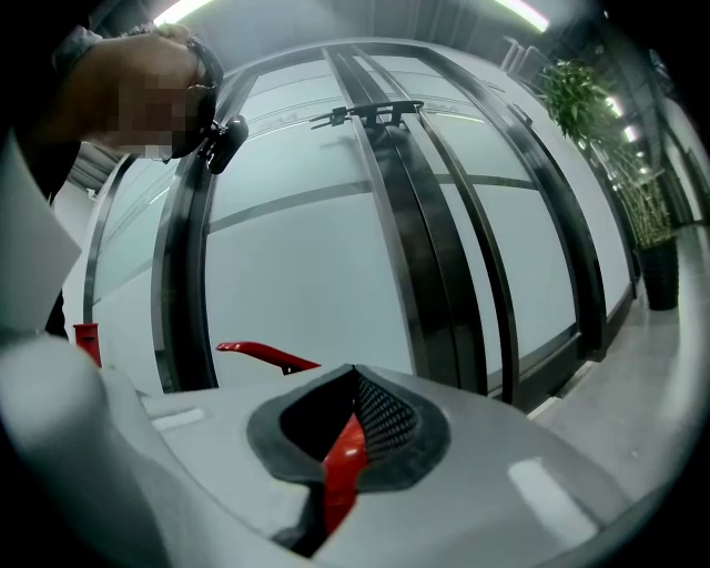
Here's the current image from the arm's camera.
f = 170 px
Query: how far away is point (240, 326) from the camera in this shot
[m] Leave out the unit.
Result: 0.402
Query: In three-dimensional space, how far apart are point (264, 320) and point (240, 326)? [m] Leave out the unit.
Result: 0.084
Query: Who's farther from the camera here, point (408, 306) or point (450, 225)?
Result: point (450, 225)
